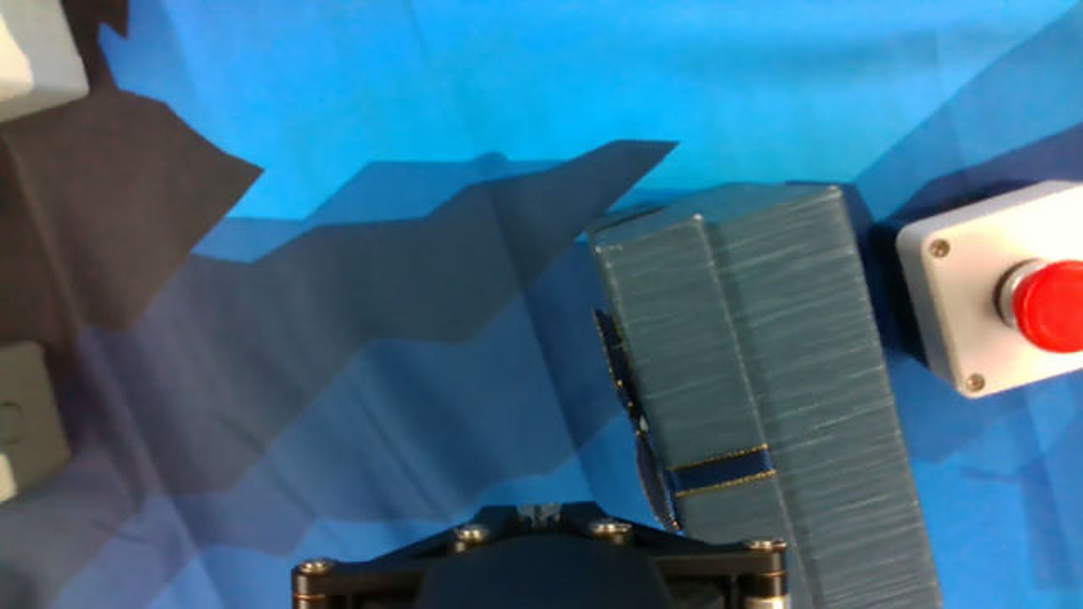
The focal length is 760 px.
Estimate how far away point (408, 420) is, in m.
0.406
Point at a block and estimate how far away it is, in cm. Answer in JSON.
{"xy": [36, 454], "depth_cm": 40.9}
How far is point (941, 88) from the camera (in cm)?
34.7
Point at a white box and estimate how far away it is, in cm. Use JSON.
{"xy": [1021, 227], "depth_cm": 29.2}
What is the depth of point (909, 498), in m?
0.240
